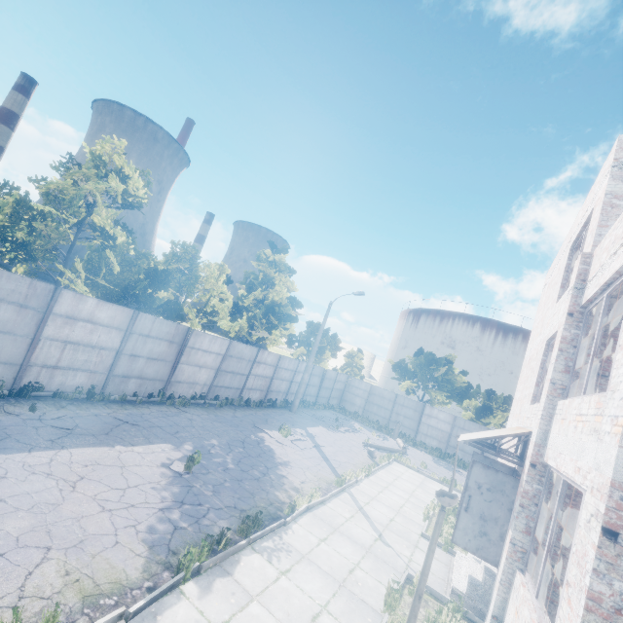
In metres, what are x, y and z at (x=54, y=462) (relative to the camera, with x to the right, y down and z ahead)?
(-6.22, 3.65, 7.52)

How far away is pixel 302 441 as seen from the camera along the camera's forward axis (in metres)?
16.6

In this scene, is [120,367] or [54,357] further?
[120,367]

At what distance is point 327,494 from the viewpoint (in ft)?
36.0

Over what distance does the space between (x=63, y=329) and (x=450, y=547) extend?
15366 mm

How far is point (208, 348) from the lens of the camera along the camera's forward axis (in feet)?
55.6

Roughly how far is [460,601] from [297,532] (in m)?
4.31

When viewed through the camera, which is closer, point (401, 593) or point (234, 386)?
point (401, 593)

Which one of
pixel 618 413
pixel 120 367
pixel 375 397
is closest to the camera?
pixel 618 413

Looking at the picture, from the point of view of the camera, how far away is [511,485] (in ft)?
26.0

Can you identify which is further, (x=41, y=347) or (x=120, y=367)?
(x=120, y=367)

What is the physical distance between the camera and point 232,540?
7.05 meters

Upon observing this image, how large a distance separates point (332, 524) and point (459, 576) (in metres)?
3.59

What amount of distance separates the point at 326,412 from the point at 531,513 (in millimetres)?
22648

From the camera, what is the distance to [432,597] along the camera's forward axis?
763cm

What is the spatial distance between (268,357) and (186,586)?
16612mm

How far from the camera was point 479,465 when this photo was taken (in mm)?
8312

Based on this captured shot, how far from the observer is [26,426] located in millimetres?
8641

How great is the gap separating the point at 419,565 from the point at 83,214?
18535mm

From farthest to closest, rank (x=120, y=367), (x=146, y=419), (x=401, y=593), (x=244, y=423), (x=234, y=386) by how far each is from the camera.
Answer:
1. (x=234, y=386)
2. (x=244, y=423)
3. (x=120, y=367)
4. (x=146, y=419)
5. (x=401, y=593)

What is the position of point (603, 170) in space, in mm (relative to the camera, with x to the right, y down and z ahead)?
(8277, -3994, 8844)

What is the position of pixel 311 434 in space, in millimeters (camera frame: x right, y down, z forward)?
(29, 7344, 18578)

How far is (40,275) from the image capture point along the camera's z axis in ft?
202
